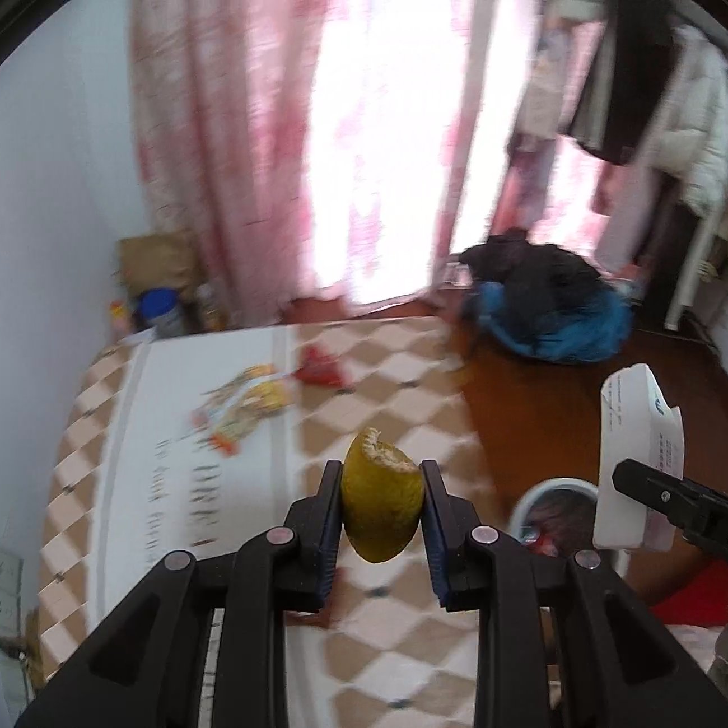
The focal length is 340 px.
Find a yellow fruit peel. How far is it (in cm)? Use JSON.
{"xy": [381, 499], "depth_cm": 9.4}
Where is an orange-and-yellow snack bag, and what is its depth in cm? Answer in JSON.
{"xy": [243, 404], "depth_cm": 35.4}
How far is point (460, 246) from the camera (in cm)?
110.1
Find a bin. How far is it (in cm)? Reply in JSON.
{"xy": [562, 513], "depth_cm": 58.9}
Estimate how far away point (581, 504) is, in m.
0.550
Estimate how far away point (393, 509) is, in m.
0.095
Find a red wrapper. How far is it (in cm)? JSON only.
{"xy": [321, 367], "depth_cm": 41.6}
